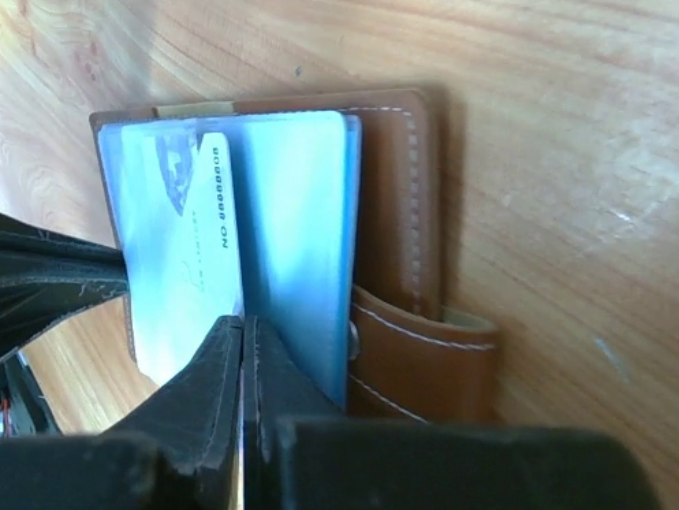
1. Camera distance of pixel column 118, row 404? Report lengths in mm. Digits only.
278
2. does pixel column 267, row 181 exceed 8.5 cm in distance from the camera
Yes.
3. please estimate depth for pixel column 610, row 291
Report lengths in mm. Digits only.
95
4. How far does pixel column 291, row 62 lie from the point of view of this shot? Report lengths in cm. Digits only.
13.5
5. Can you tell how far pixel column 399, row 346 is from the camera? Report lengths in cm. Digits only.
12.0
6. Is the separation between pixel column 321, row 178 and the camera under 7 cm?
No.
